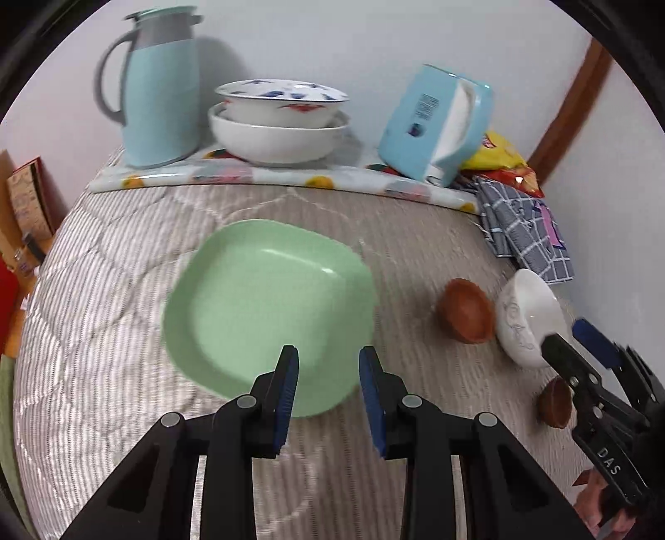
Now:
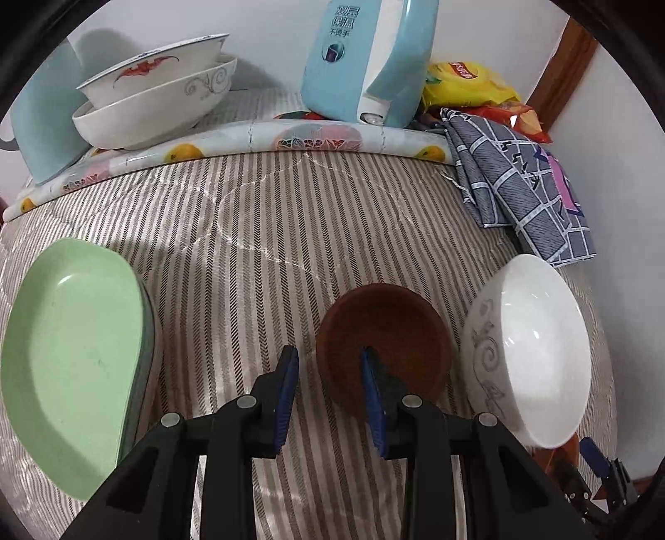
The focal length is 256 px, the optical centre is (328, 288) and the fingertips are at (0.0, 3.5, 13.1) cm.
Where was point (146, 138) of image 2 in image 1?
[284, 162]
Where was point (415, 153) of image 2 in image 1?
[458, 206]
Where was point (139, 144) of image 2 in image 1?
[273, 163]
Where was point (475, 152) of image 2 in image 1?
[495, 208]
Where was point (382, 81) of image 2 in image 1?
[446, 158]
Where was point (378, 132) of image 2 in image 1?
[439, 191]
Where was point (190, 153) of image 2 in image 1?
[325, 184]
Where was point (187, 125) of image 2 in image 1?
[314, 160]
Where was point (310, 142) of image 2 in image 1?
[402, 193]
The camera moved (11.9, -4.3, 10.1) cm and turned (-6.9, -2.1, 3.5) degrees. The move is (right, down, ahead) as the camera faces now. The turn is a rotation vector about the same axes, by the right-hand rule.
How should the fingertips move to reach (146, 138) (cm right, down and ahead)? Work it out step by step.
Same point in image 1: (284, 162)
Lens distortion: too large to triangulate
Depth ≈ 16.1 cm
Right of the camera ≈ -16.8 cm
Down from the camera ≈ -13.9 cm
From the fingertips = (right, down, depth) − fingertips = (-16.8, -13.9, 16.1) − (0.0, 3.5, 13.1) = (-16.8, -17.4, 3.0) cm
Between the fingers? no
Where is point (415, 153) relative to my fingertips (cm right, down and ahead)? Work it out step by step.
Same point in image 1: (458, 206)
Lens distortion: too large to triangulate
Depth ≈ 22.7 cm
Right of the camera ≈ 9.1 cm
Down from the camera ≈ -14.0 cm
From the fingertips = (right, down, depth) − fingertips = (9.1, -14.0, 22.7) − (0.0, 3.5, 13.1) = (9.1, -17.5, 9.6) cm
Between the fingers? no
